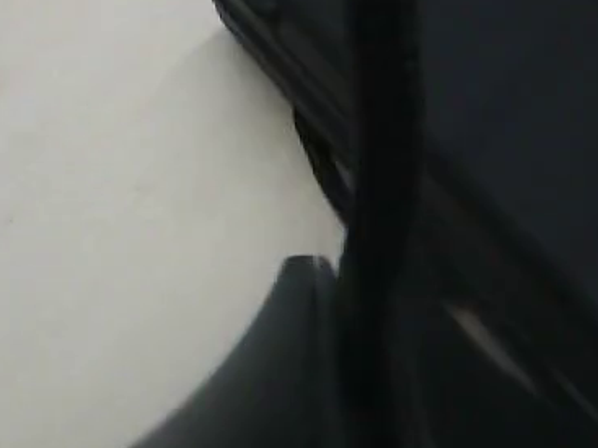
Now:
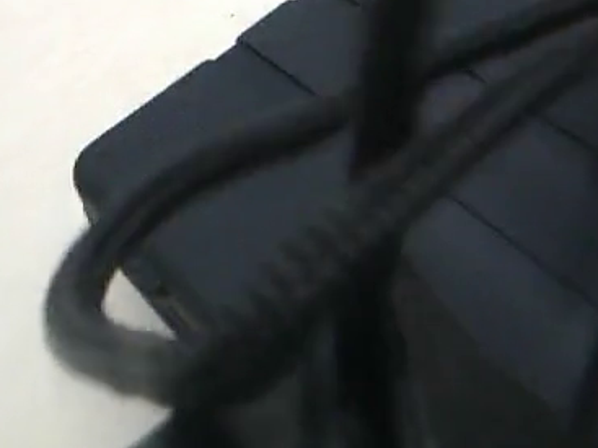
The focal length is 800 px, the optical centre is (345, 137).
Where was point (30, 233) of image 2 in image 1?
out of view
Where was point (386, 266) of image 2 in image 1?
on the gripper
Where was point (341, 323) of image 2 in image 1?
on the gripper
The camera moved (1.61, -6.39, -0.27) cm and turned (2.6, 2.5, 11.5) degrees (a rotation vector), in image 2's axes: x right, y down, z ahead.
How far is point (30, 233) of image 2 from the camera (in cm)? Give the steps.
Match in image 1: out of view, so can't triangulate
Estimated depth ≈ 32.1 cm
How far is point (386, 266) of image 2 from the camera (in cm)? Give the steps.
Match in image 1: it moves with the camera, so can't triangulate
Estimated depth ≈ 11.2 cm
